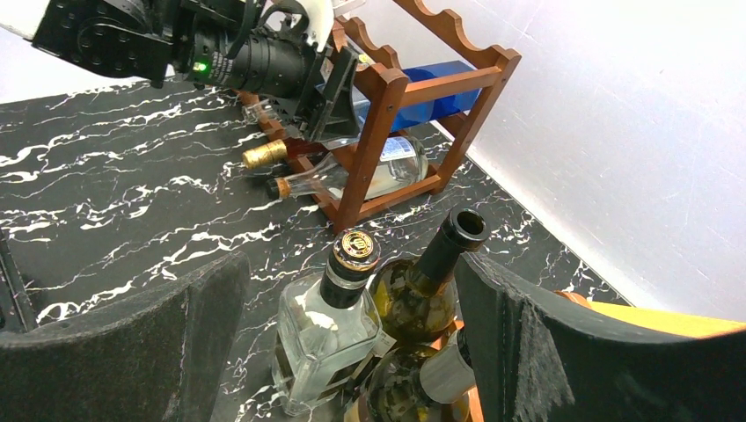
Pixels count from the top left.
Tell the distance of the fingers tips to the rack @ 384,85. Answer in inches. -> Roughly 10.5 in.
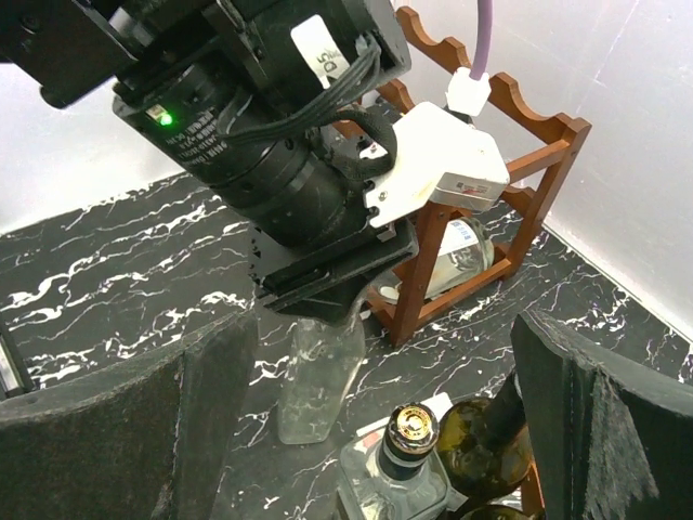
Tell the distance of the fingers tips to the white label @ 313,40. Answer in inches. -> Roughly 4.2 in.
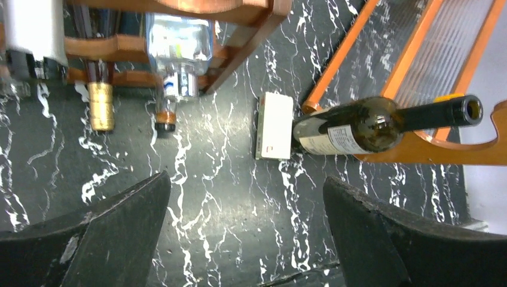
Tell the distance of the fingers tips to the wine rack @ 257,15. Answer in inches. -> Roughly 5.4 in.
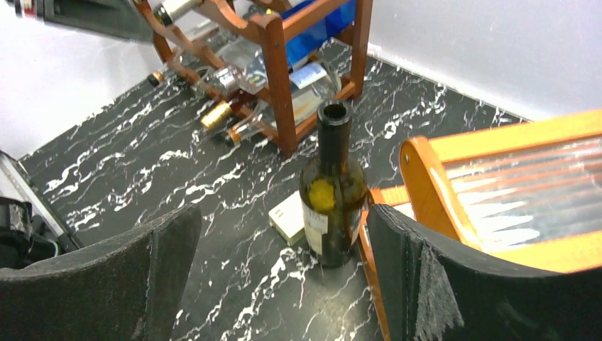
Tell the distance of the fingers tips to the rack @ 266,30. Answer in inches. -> Roughly 11.7 in.
